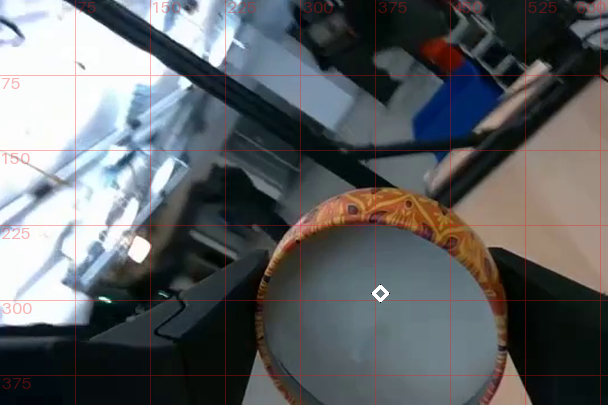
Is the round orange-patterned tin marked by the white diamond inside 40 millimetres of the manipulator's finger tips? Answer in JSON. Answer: {"estimate": true}
